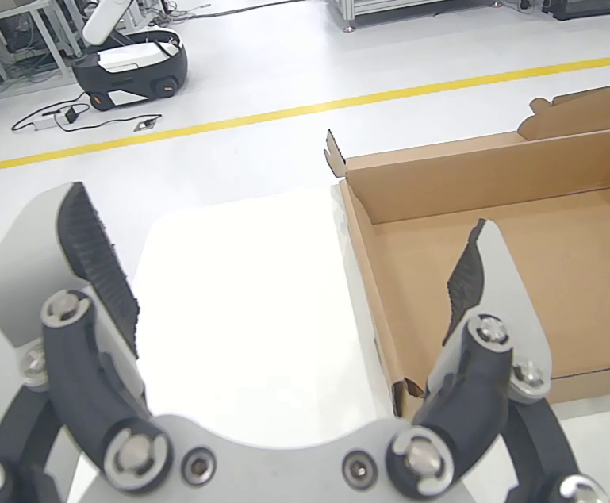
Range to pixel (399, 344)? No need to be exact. The depth is 27cm.
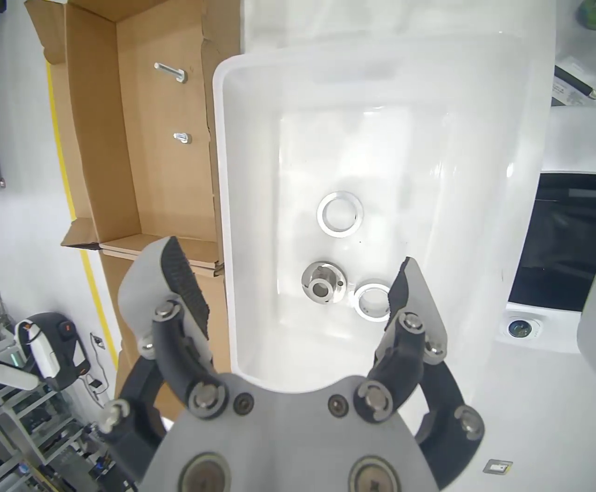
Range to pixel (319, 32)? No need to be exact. The depth is 21cm.
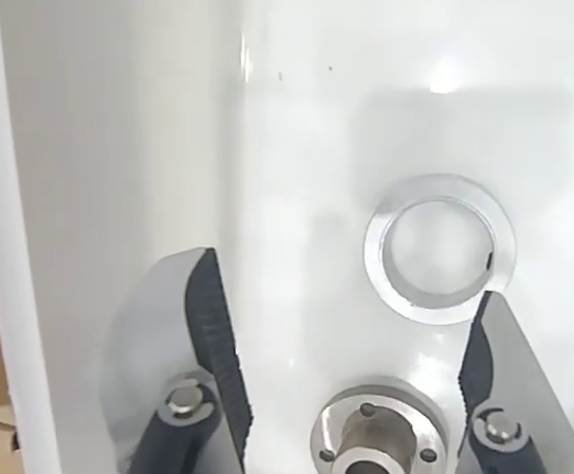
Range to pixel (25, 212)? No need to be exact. The depth is 11cm.
